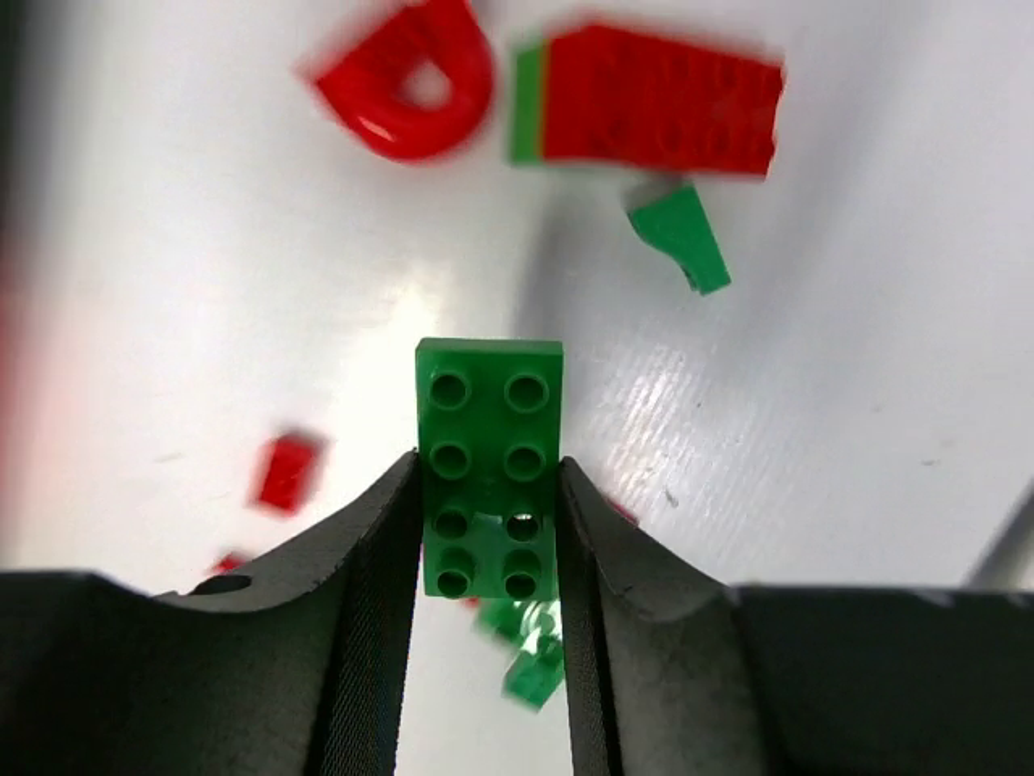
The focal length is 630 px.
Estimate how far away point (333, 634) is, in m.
0.076
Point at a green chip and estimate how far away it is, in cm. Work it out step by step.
Location: (684, 236)
Edges: (660, 199), (705, 294)
Span in pixels = √((705 - 660)² + (294 - 199)²) = 105 px
True span ≈ 3.1 cm
Distance from the camera = focal length · true span / span in pixels = 630 · 3.1 / 105 = 18.6 cm
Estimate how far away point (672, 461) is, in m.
0.217
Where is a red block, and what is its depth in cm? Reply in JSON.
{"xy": [659, 110], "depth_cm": 15.4}
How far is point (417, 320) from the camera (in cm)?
21.0
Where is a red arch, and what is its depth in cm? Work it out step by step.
Location: (403, 83)
Edges: (355, 135), (484, 32)
Span in pixels = √((484 - 355)² + (135 - 32)²) = 165 px
True span ≈ 4.7 cm
Distance from the camera = focal length · true span / span in pixels = 630 · 4.7 / 165 = 17.9 cm
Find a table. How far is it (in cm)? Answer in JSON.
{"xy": [840, 421], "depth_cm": 21.0}
